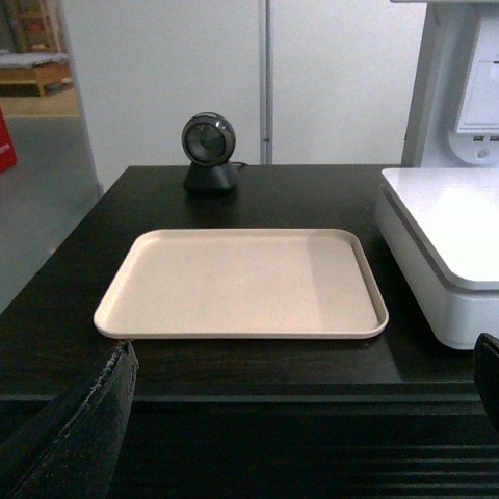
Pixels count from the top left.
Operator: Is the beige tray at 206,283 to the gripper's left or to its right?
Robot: left
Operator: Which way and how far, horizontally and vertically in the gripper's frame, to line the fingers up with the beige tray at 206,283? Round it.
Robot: left: 3 in / down: 8 in
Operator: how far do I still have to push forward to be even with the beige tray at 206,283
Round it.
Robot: 13 in
